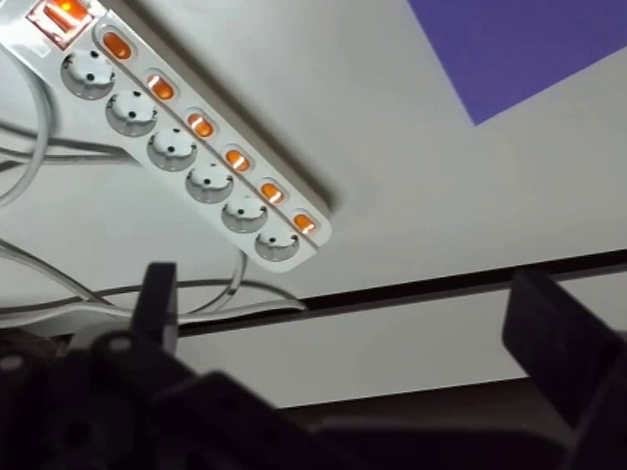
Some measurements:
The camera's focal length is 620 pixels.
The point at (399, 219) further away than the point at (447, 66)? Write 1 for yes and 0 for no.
1
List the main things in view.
Power strip, cables, purple sheet, gripper fingers
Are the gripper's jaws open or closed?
Open, spread apart
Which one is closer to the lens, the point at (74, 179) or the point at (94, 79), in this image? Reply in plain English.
The nearer one is the point at (94, 79).
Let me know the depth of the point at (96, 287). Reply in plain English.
59.9 centimetres, roughly.
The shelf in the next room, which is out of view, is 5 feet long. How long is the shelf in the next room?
The shelf in the next room is 5 feet long.
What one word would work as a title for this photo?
Sockets
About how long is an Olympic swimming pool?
50 metres
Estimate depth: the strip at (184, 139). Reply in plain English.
Depth: 48.0 centimetres.
